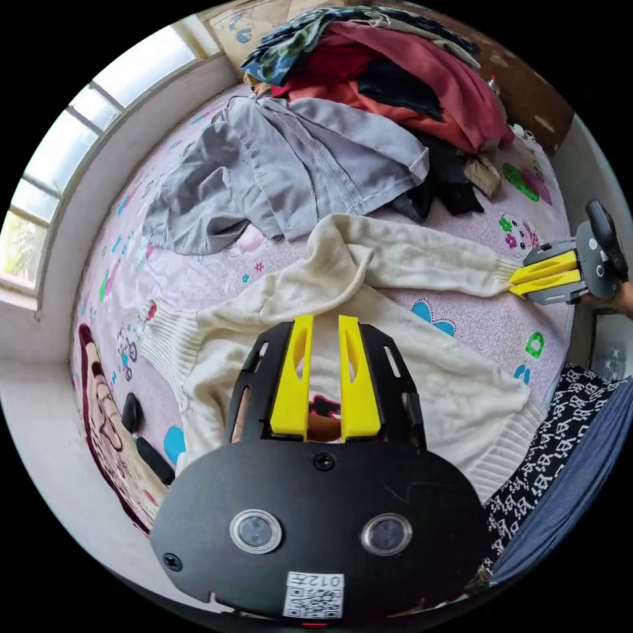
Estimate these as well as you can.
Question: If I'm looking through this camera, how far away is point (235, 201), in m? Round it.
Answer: About 0.32 m from the camera.

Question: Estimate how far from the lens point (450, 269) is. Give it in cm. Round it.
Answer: Estimated at 24 cm.

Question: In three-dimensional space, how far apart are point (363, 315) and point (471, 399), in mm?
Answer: Close to 196 mm.

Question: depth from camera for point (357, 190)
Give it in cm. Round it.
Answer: It's about 27 cm away.

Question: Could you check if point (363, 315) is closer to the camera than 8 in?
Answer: No

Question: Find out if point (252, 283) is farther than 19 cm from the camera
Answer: Yes

